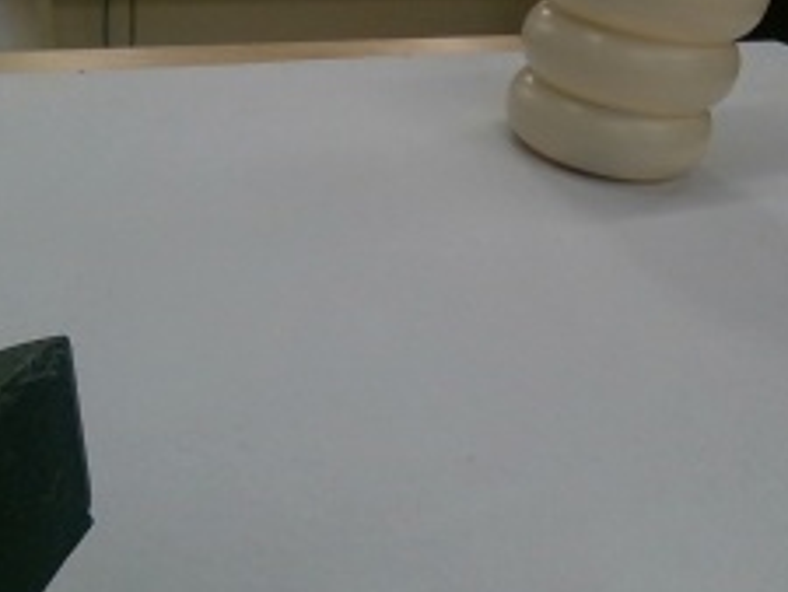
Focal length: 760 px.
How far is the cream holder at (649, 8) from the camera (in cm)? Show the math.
True span ≈ 10.0 cm
Edge pixels: (522, 33), (734, 79)
Apparent span = √((734 - 522)² + (79 - 33)²) = 217 px
Depth = focal length × true span / apparent span = 760 × 10.0 / 217 = 35.0 cm
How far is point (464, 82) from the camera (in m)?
0.47
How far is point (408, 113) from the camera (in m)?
0.41
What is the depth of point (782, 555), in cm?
19.0
